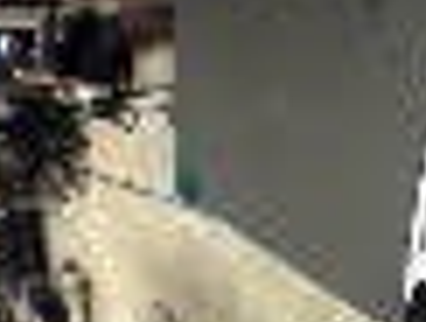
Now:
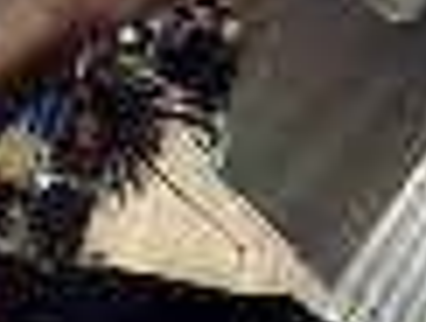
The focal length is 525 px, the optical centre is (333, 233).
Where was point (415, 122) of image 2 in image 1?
[389, 154]
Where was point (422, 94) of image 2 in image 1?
[385, 125]
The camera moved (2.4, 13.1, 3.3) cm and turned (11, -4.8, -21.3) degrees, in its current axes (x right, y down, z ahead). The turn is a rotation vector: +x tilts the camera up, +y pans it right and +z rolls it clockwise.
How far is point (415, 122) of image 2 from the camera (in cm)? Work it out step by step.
Match in image 1: (389, 154)
Lens distortion: small
Without the rotation = (389, 154) rotated by (-11, 4.8, 21.3) degrees = (439, 287)
Shift in y = 287 - 122 = 165 px
Pixels from centre = 287 - 233 = 54 px
Depth = (focal length · move down - pixels from centre · move ahead) / shift = (525 · 13.1 - 54 · 3.3) / 165 = (6877.5 - 178.2) / 165 = 6699.3 / 165 = 40.6 cm
